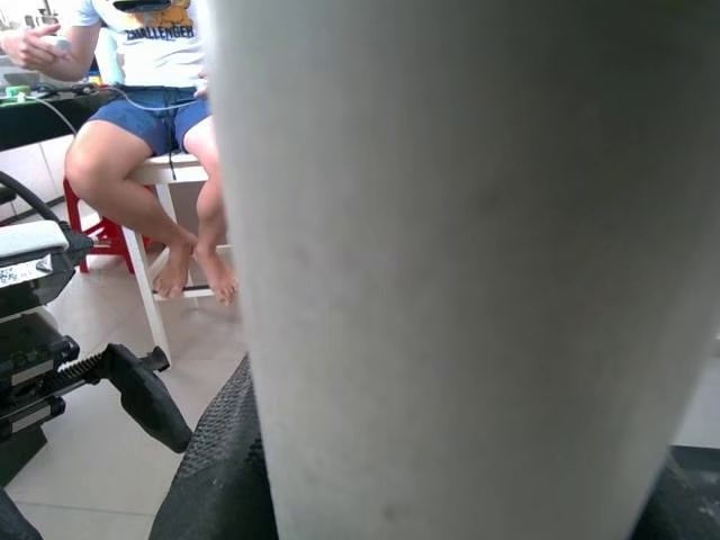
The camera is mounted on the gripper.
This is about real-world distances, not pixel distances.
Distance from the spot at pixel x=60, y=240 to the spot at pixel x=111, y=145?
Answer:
45 inches
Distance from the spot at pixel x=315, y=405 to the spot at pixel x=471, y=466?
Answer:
1 inch
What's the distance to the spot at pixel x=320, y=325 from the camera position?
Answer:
2 inches
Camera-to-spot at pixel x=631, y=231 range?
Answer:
2 inches
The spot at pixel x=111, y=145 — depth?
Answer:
45 inches
